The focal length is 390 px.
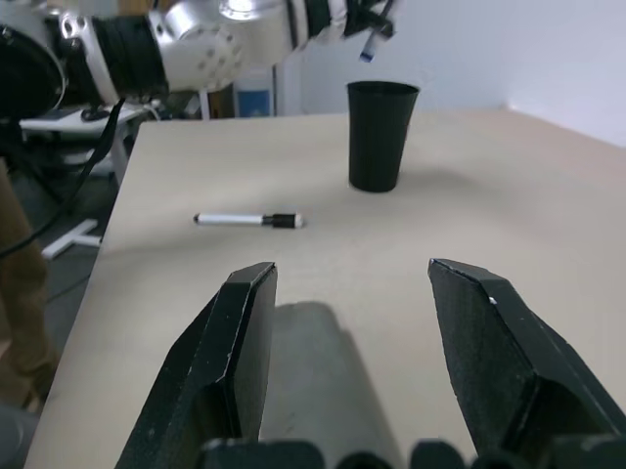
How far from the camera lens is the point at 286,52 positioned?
0.324m

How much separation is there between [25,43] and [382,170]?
0.333 m

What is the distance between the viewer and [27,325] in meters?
0.877

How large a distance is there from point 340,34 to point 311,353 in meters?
0.270

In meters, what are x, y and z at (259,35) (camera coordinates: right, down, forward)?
(-0.037, -0.156, 0.304)

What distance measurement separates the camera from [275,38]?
12.23 inches

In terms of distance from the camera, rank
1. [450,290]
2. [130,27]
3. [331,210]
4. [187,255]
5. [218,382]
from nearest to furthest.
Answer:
[218,382], [450,290], [130,27], [187,255], [331,210]

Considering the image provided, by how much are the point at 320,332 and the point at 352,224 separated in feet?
0.515

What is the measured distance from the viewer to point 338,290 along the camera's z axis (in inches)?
11.98

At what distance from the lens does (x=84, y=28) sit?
0.256 meters

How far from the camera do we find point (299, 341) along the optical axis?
253 millimetres

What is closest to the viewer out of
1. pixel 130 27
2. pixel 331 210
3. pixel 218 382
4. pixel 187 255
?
pixel 218 382

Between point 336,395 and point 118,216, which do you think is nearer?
point 336,395

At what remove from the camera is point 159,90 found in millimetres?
294

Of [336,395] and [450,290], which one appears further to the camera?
[336,395]

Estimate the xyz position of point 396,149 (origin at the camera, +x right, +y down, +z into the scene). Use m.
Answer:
(0.100, -0.093, 0.431)

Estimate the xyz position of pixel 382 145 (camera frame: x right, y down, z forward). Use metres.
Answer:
(0.083, -0.095, 0.422)

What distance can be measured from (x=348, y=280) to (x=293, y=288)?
0.149 ft

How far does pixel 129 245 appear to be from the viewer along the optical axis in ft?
1.163

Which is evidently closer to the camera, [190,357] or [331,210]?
[190,357]

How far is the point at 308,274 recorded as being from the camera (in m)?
0.321

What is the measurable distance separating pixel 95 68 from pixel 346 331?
0.822ft
